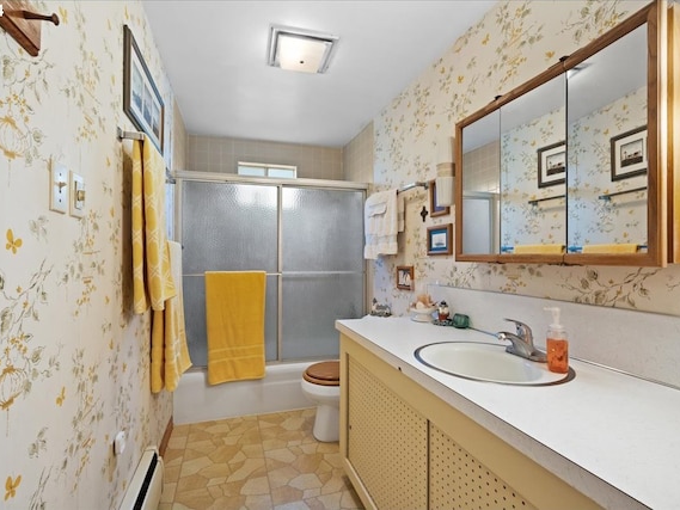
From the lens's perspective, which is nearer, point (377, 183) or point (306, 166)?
point (377, 183)

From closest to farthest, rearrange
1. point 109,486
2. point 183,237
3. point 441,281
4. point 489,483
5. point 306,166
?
point 489,483 → point 109,486 → point 441,281 → point 183,237 → point 306,166

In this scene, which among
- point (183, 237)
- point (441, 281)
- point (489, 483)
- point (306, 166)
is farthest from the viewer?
point (306, 166)

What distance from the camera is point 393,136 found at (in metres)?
2.47

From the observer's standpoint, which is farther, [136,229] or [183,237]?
[183,237]

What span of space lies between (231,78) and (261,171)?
4.34 feet

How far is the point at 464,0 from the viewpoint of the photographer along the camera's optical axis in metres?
1.53

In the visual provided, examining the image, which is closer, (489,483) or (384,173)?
(489,483)

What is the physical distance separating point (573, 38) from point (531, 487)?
54.9 inches

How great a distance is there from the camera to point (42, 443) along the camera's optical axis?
0.70 m

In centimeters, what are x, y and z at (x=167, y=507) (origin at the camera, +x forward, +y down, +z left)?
(150, 113, 78)

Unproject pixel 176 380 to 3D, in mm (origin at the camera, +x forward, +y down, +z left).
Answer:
(1666, 625, 818)

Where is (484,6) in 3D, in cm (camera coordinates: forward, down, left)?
(156, -113, -66)

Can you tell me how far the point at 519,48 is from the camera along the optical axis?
1424mm

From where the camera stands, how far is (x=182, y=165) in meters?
2.83

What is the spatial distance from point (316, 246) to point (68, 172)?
2.01m

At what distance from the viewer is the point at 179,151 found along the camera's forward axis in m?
2.71

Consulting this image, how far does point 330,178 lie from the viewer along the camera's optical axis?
3594 mm

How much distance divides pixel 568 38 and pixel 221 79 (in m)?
1.89

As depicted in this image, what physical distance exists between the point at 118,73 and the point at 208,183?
1308mm

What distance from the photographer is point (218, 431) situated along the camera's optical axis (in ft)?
7.13

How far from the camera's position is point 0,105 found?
22.3 inches

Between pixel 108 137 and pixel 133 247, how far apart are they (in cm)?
39
